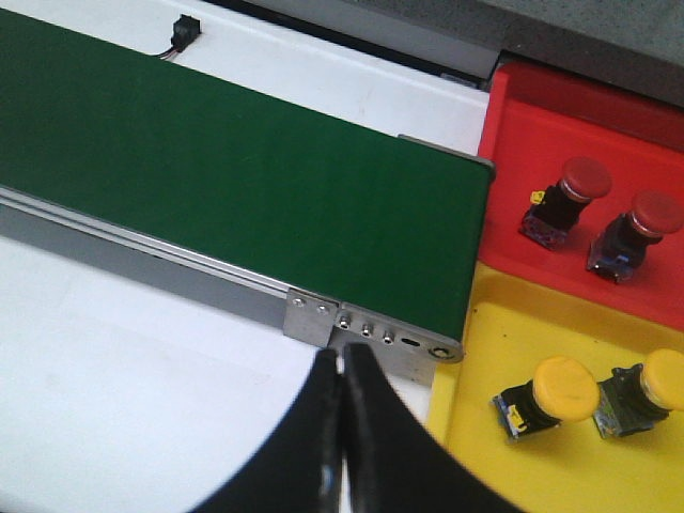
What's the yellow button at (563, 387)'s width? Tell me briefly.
The yellow button at (563, 387) measures 1.5 inches across.
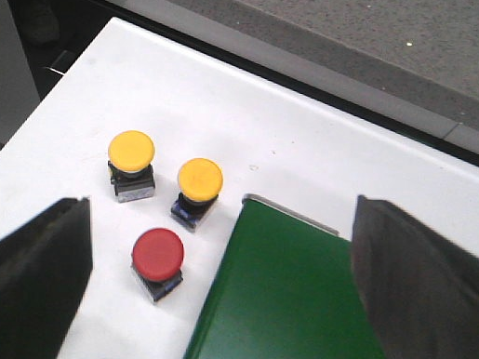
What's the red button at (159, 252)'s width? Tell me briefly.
The red button at (159, 252) measures 1.5 inches across.
